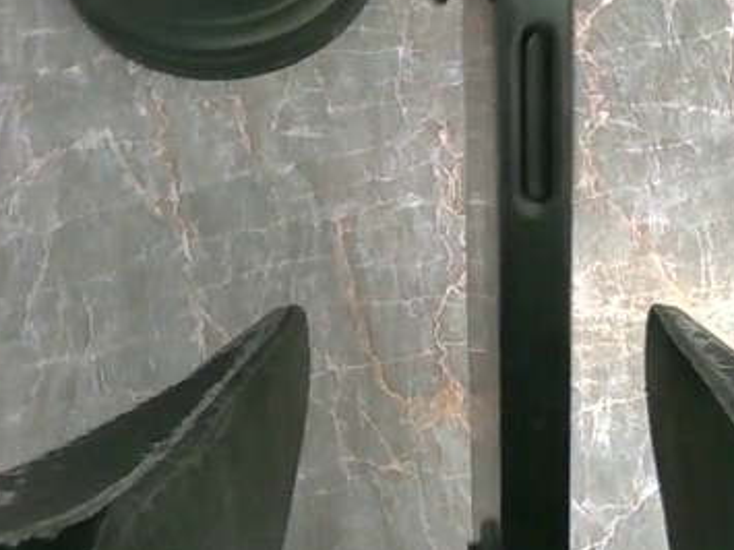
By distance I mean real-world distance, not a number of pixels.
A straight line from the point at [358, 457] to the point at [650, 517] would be 3.5 inches long.
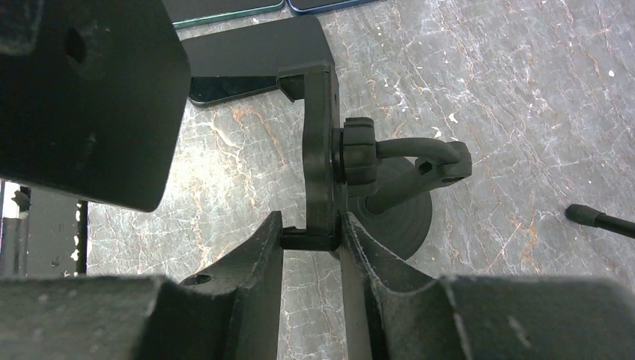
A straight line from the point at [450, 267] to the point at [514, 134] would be 6.1 inches long.
